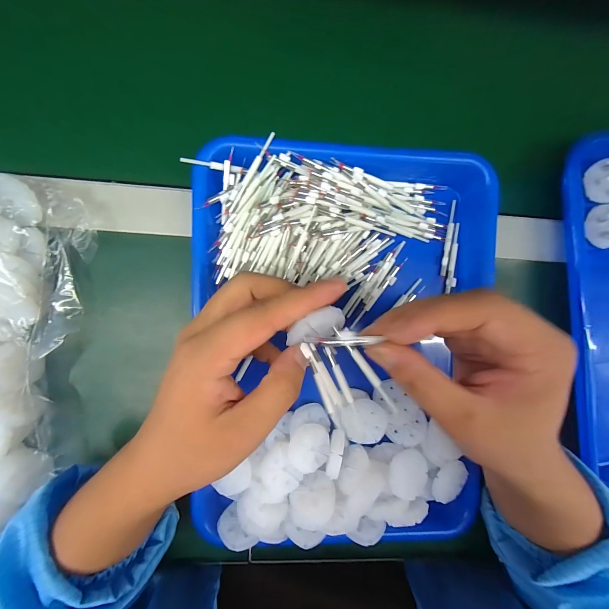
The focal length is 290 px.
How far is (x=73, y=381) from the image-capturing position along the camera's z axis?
252mm

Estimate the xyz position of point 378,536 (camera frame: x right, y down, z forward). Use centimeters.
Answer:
(6.2, 19.5, 23.8)

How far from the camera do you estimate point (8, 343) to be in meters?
0.22

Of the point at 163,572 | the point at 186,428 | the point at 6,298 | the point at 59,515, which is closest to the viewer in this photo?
the point at 186,428

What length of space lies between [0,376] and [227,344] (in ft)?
0.66

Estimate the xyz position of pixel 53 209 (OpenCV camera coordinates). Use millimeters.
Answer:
(-192, -72, 223)

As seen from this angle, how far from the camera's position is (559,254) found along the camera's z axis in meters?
0.28

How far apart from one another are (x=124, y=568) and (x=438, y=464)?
25.0cm

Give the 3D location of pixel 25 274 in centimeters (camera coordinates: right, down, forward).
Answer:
(-20.8, -2.2, 21.6)

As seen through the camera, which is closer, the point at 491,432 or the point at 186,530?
the point at 491,432

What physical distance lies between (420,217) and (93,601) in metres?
0.36

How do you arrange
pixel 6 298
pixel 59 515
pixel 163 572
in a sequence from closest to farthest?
pixel 59 515
pixel 6 298
pixel 163 572

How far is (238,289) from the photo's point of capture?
175 millimetres

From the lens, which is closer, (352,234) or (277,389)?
(277,389)

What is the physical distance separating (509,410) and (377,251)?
6.13 inches

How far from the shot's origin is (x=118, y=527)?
0.536 feet

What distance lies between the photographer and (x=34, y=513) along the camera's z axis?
0.18 metres

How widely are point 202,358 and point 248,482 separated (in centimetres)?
13.9

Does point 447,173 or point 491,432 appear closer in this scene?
point 491,432

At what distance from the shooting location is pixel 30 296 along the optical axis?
0.715 feet

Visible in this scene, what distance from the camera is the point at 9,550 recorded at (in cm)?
16.8

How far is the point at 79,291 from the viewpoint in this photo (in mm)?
240
